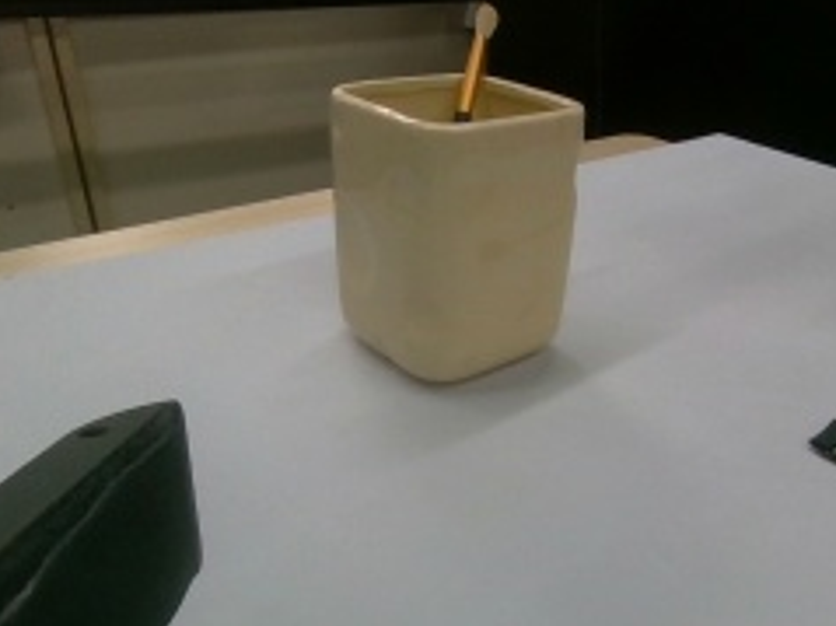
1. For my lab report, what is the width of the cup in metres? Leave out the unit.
0.097
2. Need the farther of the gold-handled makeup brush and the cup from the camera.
gold-handled makeup brush
